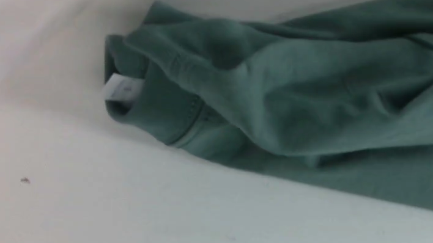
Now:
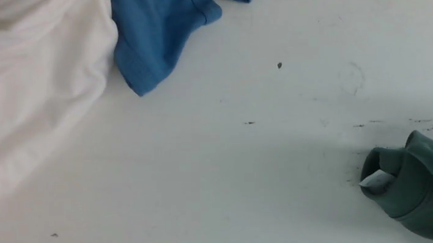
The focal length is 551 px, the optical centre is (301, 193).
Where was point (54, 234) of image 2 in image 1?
[24, 179]
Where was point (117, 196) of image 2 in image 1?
[118, 135]
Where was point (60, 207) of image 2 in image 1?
[36, 142]
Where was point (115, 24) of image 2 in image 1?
out of view
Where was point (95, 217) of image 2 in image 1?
[85, 162]
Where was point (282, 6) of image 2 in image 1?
out of view
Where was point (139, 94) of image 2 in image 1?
out of view
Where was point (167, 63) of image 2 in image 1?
out of view
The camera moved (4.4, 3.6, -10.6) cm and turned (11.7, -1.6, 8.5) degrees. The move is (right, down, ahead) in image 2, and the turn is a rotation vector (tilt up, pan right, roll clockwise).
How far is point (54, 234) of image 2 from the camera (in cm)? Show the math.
In image 1: (24, 179)
Lens distortion: small
Without the rotation = (24, 179) rotated by (-11.7, 1.6, -8.5) degrees = (46, 332)
Parallax in y = 332 - 234 = 98 px
Pixels from centre = 332 - 193 = 139 px
Depth = (focal length * move down - pixels from centre * move ahead) / parallax = (551 * 3.6 - 139 * (-10.6)) / 98 = (1983.6 - (-1473.4)) / 98 = 3457 / 98 = 35.3 cm
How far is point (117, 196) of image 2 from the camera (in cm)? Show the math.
In image 1: (118, 135)
Lens distortion: small
Without the rotation = (118, 135) rotated by (-11.7, 1.6, -8.5) degrees = (136, 274)
Parallax in y = 274 - 196 = 78 px
Pixels from centre = 274 - 193 = 81 px
Depth = (focal length * move down - pixels from centre * move ahead) / parallax = (551 * 3.6 - 81 * (-10.6)) / 78 = (1983.6 - (-858.6)) / 78 = 2842.2 / 78 = 36.4 cm
